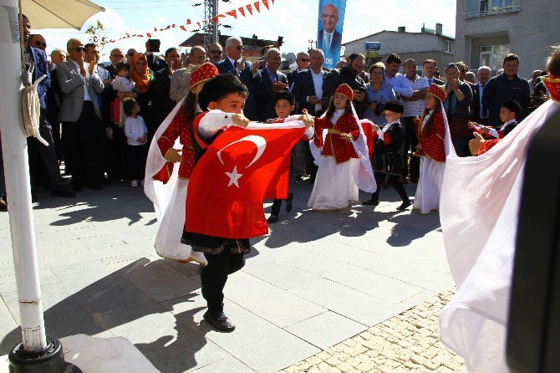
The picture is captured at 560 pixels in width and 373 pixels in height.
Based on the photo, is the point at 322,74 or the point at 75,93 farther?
the point at 322,74

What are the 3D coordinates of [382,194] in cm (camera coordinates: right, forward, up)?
(166, 820, -13)

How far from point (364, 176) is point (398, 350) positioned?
13.5 ft

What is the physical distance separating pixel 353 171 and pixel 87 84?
4164mm

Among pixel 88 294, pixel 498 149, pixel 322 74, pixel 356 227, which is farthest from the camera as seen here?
pixel 322 74

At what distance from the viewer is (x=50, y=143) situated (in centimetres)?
694

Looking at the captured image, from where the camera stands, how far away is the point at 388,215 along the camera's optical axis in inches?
264

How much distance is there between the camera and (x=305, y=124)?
3.57m

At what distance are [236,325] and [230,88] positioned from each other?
1.58 metres

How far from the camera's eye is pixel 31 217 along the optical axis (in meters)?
2.29

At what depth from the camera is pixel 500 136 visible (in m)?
5.64

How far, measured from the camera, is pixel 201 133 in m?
3.26

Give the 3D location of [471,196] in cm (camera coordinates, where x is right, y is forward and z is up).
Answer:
(120, 317, -7)

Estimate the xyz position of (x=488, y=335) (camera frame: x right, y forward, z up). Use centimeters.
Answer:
(81, 197, -58)

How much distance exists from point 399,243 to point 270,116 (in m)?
3.93

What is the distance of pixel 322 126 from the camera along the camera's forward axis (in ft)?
22.7

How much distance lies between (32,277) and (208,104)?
5.36ft

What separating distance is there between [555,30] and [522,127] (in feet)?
91.0

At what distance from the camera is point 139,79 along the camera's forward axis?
8336 mm

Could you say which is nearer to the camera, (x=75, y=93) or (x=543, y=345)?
(x=543, y=345)

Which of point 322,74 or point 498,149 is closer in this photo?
point 498,149

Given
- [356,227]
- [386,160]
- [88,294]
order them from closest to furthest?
[88,294] < [356,227] < [386,160]

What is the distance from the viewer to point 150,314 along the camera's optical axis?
137 inches
